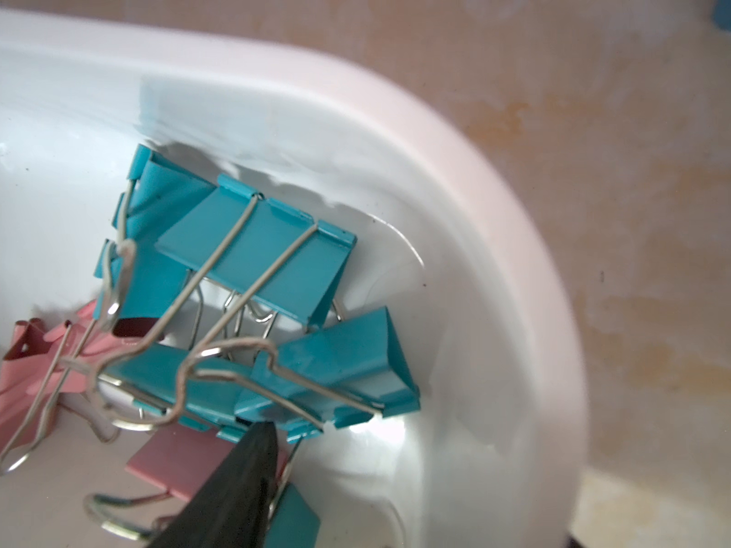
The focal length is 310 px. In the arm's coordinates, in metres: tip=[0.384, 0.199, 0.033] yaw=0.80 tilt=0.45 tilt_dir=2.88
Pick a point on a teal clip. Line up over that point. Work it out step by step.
Teal clip: at (331, 374)
Where the gripper would land: (360, 429)
Gap right in the image ≈ -0.007 m
Gap up in the image ≈ 0.021 m
Image right, in the arm's axes = (cos(yaw), sin(yaw)) = (cos(0.80), sin(0.80)) = (0.697, 0.717)
Image up, in the arm's axes = (-sin(yaw), cos(yaw)) = (-0.717, 0.697)
Move = gap right × image right + gap up × image up = -0.007 × (0.697, 0.717) + 0.021 × (-0.717, 0.697) = (-0.020, 0.010) m
New position = tip + move = (0.384, 0.199) + (-0.020, 0.010) = (0.364, 0.209) m
Distance to move = √((-0.020)² + 0.010²) = 0.022 m
Lined up before moving (within 0.02 m)? 0.022 ≥ 0.02, so no
